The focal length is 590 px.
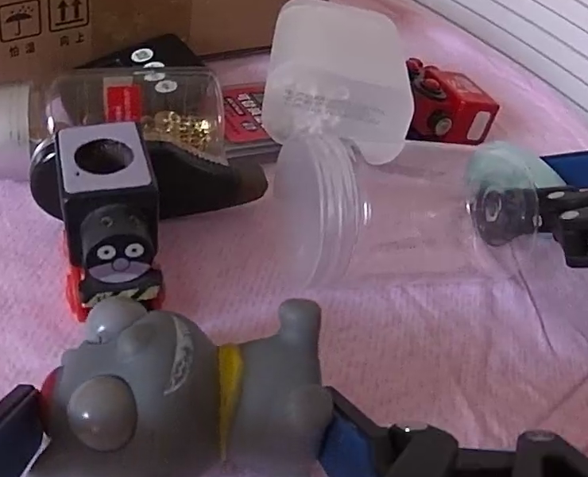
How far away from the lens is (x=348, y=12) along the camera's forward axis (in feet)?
0.920

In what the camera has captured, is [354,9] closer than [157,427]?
No

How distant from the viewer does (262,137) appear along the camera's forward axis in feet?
0.846

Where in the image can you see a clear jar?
(373, 217)

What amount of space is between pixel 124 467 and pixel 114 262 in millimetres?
62

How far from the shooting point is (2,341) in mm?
167

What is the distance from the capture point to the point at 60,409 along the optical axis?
0.383ft

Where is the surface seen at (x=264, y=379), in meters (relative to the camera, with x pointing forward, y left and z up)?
(0.126, 0.006, -0.031)

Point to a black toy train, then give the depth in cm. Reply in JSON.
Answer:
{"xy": [109, 221], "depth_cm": 15.6}

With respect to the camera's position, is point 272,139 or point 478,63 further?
point 478,63

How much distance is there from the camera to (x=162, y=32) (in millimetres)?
290

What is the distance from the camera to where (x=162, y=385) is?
118mm

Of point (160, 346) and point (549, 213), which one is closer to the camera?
point (160, 346)

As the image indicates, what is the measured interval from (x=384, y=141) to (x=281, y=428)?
0.521 ft

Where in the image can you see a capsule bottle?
(105, 117)

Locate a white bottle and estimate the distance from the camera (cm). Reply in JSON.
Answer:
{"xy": [338, 90], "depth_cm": 23.7}

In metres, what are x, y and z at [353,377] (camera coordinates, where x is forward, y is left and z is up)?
(0.187, -0.020, -0.044)

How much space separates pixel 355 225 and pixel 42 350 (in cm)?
10.4

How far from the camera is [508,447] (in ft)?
0.583

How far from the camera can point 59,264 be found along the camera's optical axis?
0.196 meters

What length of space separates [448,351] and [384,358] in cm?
2.6

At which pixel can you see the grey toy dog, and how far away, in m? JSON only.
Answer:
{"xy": [176, 411], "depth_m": 0.118}
